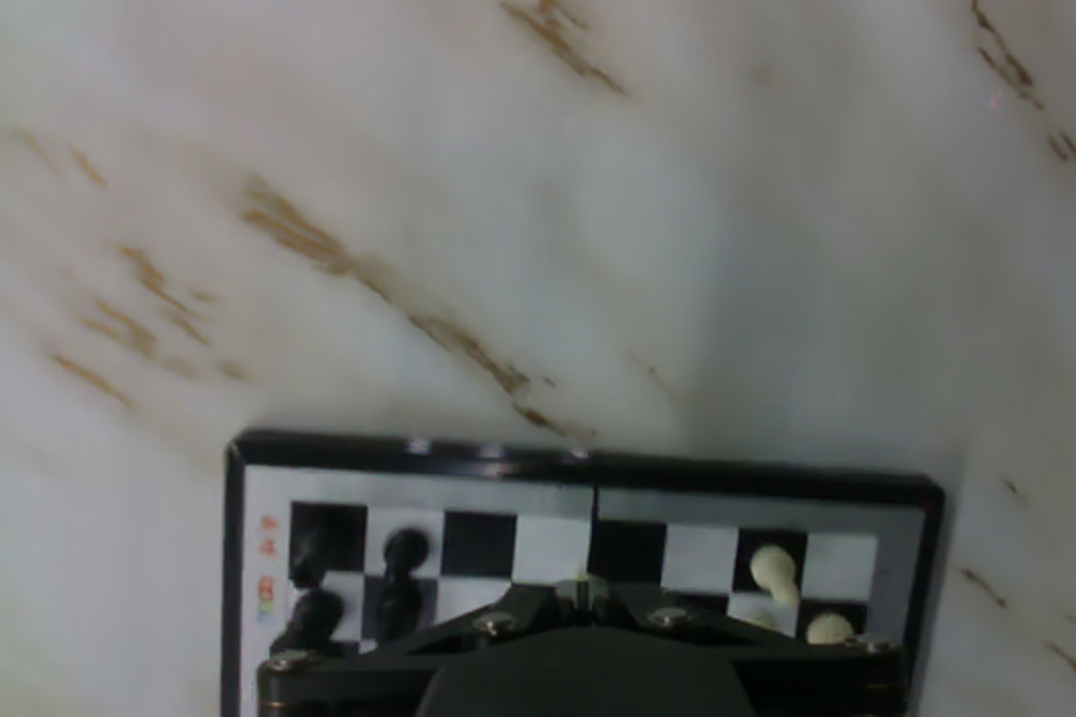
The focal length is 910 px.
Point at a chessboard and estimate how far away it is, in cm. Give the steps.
Location: (533, 517)
Opposite edges: (225, 573), (928, 588)
Size in the image = sqrt((928 - 225)**2 + (588 - 573)**2) = 703 px
Physical size ~ 21.4 cm
Depth = focal length * physical size / size in the image = 910 * 21.4 / 703 = 27.7 cm
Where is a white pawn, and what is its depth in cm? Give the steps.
Location: (771, 562)
Opposite edges: (756, 555), (800, 594)
Size in the image = sqrt((800 - 756)**2 + (594 - 555)**2) = 59 px
Physical size ~ 1.7 cm
Depth = focal length * physical size / size in the image = 910 * 1.7 / 59 = 26.2 cm
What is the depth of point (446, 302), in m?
0.27
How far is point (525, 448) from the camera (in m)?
0.28
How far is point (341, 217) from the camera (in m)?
0.27
